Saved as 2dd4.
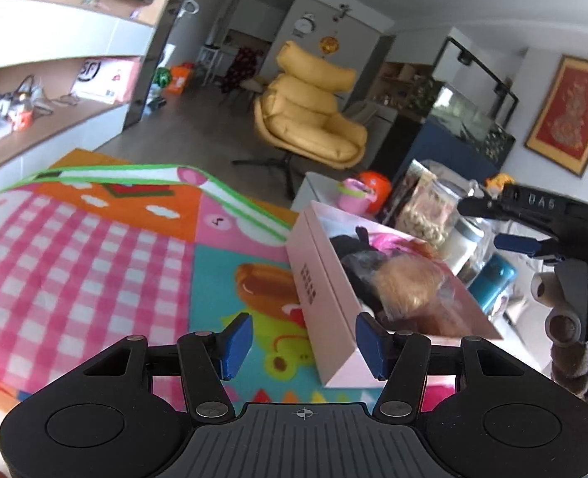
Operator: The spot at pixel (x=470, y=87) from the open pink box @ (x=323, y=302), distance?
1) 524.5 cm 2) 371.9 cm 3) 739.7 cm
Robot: 2
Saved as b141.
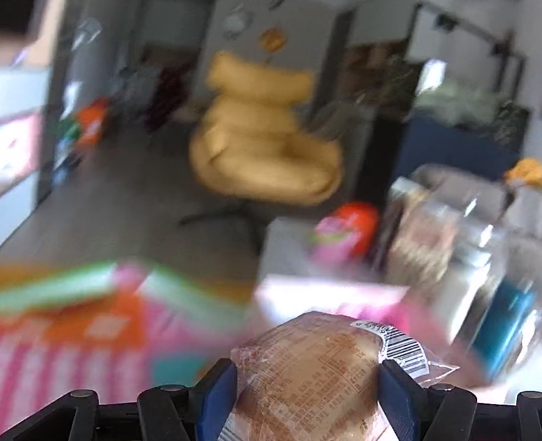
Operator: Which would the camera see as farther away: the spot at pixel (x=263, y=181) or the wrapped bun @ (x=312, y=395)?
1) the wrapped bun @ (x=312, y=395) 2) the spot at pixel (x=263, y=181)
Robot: 2
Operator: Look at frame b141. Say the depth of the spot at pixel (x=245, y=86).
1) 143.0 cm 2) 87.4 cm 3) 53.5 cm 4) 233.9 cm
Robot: 4
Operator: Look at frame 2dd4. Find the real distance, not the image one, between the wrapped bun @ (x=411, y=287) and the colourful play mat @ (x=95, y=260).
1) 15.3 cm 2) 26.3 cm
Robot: 2
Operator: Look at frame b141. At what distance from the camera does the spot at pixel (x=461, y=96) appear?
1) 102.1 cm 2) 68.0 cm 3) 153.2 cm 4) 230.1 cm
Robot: 4
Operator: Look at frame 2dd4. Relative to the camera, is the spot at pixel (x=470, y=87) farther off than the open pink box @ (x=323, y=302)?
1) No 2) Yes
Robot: 2
